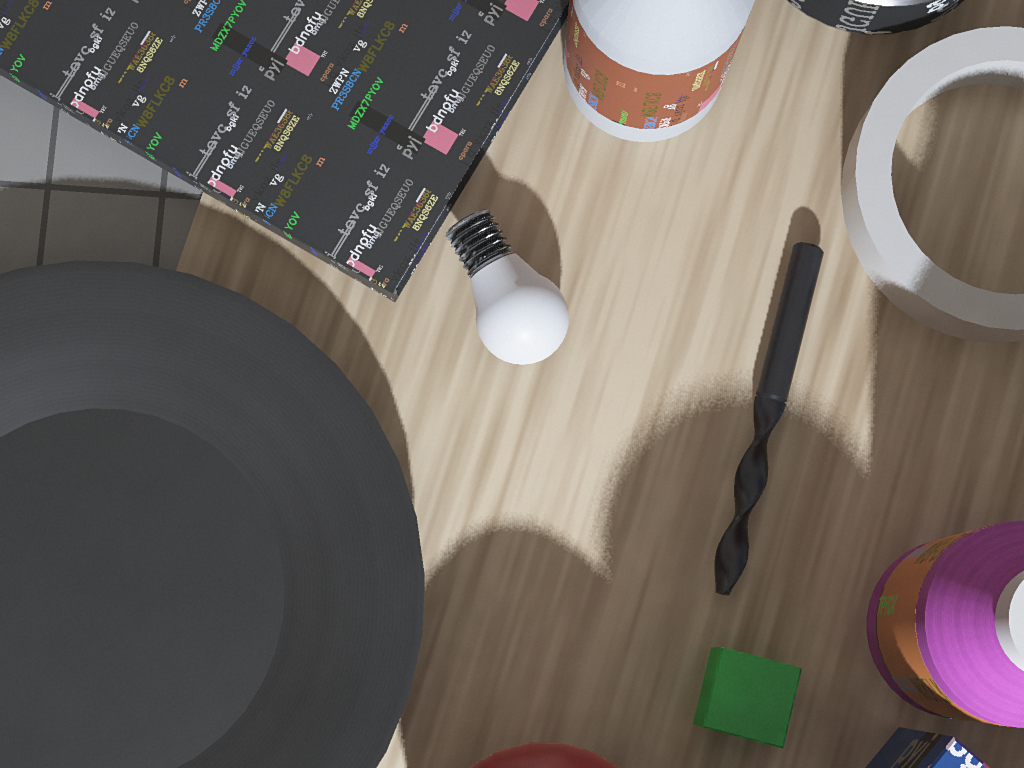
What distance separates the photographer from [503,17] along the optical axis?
58.4cm

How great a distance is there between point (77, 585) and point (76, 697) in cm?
3.5

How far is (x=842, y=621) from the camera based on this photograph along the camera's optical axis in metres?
0.571

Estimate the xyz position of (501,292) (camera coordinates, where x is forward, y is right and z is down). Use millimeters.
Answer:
(559, -3, -28)

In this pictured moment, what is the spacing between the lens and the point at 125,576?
22.34 inches

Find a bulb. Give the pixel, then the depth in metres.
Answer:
[508, 294], 0.557 metres

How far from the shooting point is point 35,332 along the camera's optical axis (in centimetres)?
56.9

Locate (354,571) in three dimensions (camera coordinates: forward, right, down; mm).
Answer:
(559, -49, 58)

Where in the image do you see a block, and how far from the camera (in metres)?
(747, 696), 0.540 metres

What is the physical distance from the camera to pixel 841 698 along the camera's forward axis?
56.7cm

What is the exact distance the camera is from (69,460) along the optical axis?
0.573m

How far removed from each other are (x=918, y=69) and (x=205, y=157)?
22.9 cm

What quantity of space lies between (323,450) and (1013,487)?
8.68 inches

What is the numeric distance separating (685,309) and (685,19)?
0.374 ft

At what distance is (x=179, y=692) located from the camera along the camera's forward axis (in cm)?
56.2

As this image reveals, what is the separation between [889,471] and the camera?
0.578 meters
